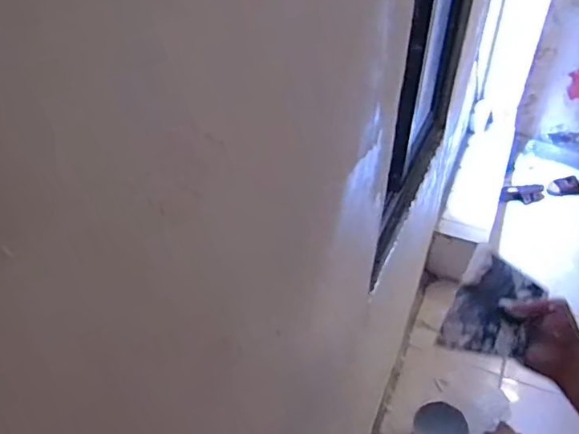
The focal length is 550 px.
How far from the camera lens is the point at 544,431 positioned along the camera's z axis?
163.1 cm

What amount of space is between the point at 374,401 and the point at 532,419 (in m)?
0.510

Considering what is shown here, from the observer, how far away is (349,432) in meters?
1.604

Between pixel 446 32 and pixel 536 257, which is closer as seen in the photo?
pixel 446 32

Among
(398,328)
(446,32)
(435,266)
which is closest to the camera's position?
(446,32)

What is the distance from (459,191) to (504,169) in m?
0.298

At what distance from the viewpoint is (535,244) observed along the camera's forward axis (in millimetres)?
2472

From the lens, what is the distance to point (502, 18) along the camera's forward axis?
2.513 m

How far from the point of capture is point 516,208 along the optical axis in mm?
2637

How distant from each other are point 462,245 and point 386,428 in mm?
795

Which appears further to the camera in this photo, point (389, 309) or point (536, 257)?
point (536, 257)

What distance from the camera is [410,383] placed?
1799 millimetres

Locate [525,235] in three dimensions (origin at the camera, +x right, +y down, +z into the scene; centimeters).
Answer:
(113.0, 8.7, 253.5)

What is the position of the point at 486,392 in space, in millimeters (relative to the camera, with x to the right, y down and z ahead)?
(652, 583, 1748)

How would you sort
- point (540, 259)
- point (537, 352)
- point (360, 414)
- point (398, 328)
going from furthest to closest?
point (540, 259) > point (398, 328) > point (360, 414) > point (537, 352)

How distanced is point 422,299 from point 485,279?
1.546m

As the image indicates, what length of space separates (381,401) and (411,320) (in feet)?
1.252

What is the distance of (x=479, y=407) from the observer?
5.643ft

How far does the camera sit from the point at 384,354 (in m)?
1.837

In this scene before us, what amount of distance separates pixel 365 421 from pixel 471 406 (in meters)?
0.359

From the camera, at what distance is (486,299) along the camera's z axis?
626 mm

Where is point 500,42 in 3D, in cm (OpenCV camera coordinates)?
(100.6, -83.6, 258.2)
